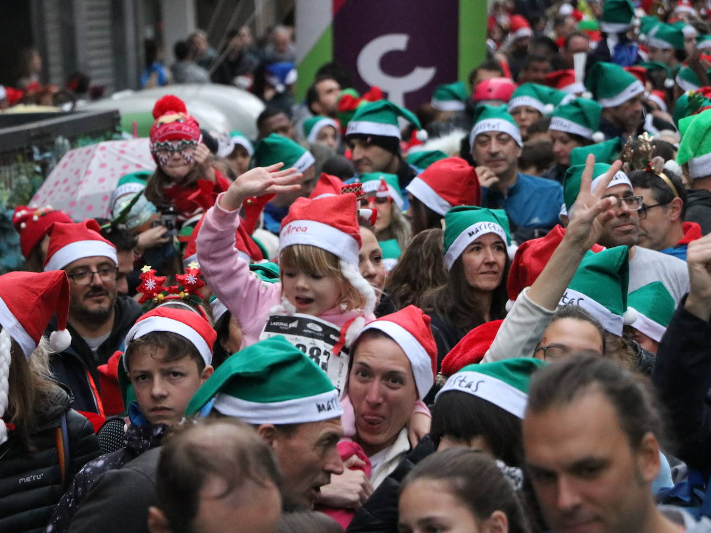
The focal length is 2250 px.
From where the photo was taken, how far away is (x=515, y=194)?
15594 millimetres

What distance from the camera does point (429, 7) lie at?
22.5 meters

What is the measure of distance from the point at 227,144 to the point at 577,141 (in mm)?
3117

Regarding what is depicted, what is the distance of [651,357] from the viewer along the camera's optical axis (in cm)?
916

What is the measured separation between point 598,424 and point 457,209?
6.65 meters

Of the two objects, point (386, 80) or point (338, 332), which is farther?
point (386, 80)

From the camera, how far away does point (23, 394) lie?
838 centimetres

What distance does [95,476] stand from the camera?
7.43 metres

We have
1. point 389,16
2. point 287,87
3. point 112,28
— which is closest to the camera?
point 389,16

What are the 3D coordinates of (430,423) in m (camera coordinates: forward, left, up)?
(7.84, -0.26, -0.55)

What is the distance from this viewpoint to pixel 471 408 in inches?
260

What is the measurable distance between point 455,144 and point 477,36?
316cm

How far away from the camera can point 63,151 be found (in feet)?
64.3

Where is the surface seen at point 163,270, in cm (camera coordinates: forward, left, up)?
(1371, 117, -2)

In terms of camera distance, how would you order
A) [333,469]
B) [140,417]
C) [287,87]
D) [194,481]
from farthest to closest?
[287,87], [140,417], [333,469], [194,481]

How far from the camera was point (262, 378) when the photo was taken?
6.48 m

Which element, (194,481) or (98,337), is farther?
(98,337)

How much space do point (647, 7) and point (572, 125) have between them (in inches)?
887

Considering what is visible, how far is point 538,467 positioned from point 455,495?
759 mm

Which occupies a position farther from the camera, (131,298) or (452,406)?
(131,298)

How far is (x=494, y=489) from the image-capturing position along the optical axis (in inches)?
230

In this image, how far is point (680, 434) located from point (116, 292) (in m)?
6.19

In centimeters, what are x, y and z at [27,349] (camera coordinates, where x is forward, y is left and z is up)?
(860, 125, -32)
